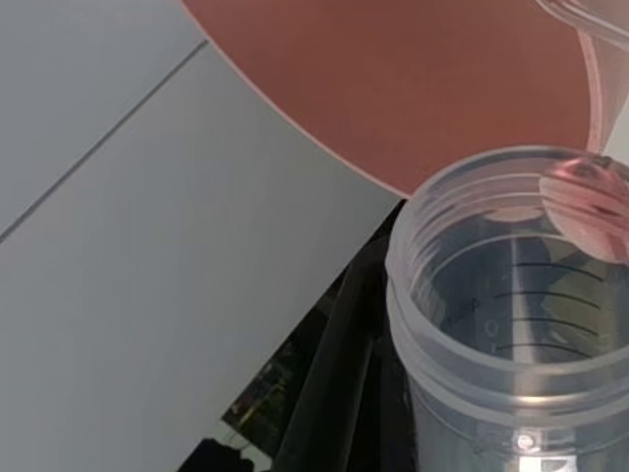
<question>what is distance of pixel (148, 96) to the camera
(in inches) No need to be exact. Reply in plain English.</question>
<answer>Measured from the camera, pixel (148, 96) is 17 inches away.</answer>
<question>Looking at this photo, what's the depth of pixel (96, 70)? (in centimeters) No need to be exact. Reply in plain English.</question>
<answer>From the lens, pixel (96, 70) is about 38 centimeters away.</answer>
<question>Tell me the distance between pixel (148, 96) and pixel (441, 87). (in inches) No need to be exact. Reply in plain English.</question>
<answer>The Euclidean distance from pixel (148, 96) to pixel (441, 87) measures 8 inches.</answer>
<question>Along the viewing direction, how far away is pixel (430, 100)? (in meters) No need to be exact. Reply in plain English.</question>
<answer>Measured from the camera, pixel (430, 100) is 0.27 meters away.</answer>
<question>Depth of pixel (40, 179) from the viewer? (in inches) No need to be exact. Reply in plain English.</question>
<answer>The camera is separated from pixel (40, 179) by 16 inches.</answer>
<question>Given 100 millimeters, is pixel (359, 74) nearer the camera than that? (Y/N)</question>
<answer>N</answer>
